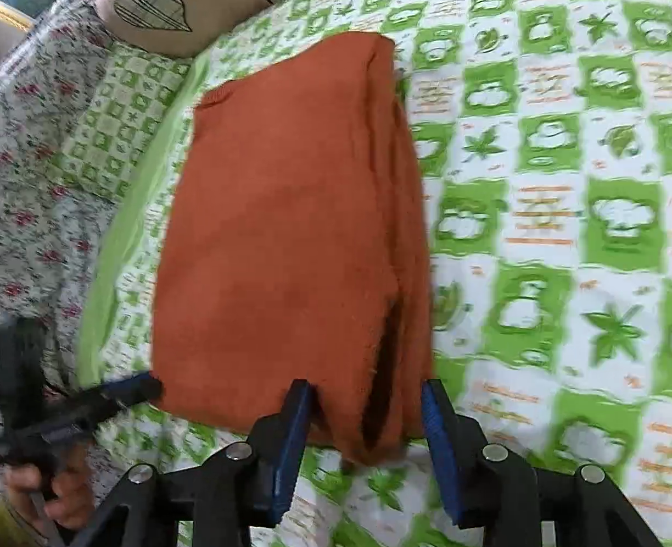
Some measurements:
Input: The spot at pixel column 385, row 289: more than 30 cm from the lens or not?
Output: No
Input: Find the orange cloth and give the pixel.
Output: column 286, row 236
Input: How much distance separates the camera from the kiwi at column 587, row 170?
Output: No kiwi in view
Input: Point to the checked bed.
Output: column 616, row 214
